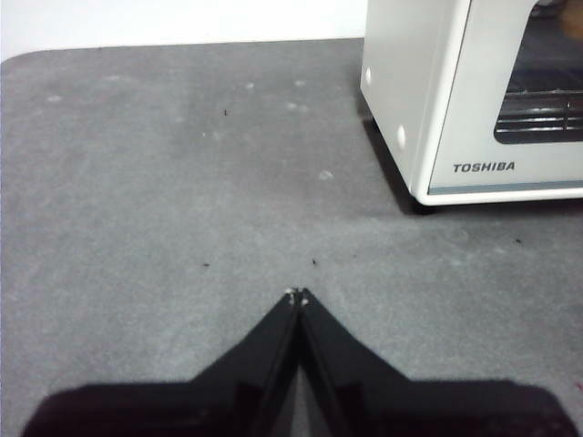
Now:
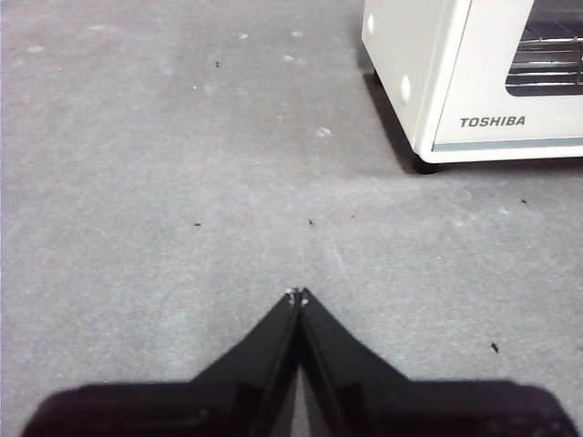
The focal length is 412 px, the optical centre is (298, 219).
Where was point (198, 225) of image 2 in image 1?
[207, 265]
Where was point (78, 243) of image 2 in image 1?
[93, 283]
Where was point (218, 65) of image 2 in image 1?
[226, 113]
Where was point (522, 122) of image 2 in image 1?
[512, 167]
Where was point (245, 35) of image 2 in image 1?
[251, 85]
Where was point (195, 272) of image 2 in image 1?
[204, 311]
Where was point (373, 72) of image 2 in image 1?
[371, 119]
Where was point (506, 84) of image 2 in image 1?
[496, 131]
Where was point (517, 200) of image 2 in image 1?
[512, 240]
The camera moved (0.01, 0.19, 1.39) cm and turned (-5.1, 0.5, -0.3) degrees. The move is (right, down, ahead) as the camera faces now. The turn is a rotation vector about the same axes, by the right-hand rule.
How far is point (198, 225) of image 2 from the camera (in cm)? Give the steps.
Match in image 1: (207, 265)
Lens distortion: small
Without the rotation = (207, 265) rotated by (5.1, -0.5, 0.3) degrees = (204, 228)
Disparity in x = 204 - 198 = 6 px, too small to triangulate
Estimated depth ≈ 26.8 cm
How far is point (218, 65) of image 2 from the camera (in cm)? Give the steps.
Match in image 1: (226, 113)
Lens distortion: small
Without the rotation = (226, 113) rotated by (5.1, -0.5, 0.3) degrees = (221, 72)
Disparity in y = 72 - 65 = 7 px, too small to triangulate
Estimated depth ≈ 44.7 cm
